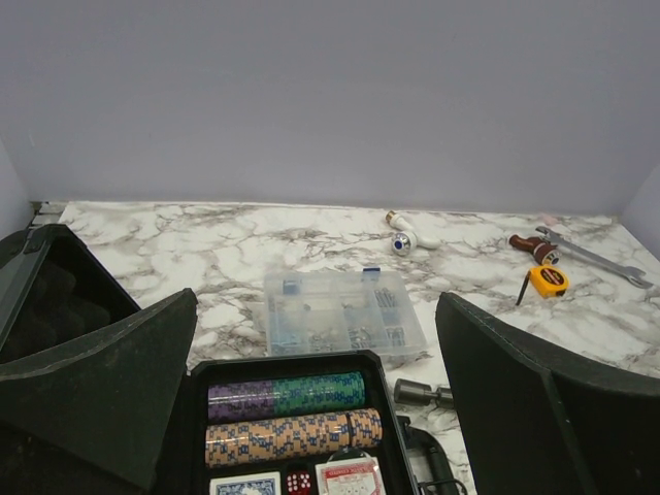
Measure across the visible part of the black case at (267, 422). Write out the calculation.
Physical span: about 21.5 cm
Opposite edges: (186, 422), (398, 422)
Span in pixels = 398 - 186 = 212 px
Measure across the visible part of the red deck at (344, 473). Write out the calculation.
Physical span: about 6.3 cm
Opposite edges: (317, 473), (380, 473)
Span in pixels = 380 - 317 = 63 px
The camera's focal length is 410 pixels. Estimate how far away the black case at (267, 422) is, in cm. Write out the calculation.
Depth = focal length * physical span / span in pixels = 410 * 21.5 / 212 = 41.6 cm
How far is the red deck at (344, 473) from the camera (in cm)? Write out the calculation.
Depth = focal length * physical span / span in pixels = 410 * 6.3 / 63 = 41.0 cm
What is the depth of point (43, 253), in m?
0.268
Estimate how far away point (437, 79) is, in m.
0.632
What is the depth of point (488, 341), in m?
0.101
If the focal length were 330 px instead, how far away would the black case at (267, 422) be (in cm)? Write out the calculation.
Depth = focal length * physical span / span in pixels = 330 * 21.5 / 212 = 33.5 cm
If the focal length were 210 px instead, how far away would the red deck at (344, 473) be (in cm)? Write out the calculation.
Depth = focal length * physical span / span in pixels = 210 * 6.3 / 63 = 21.0 cm
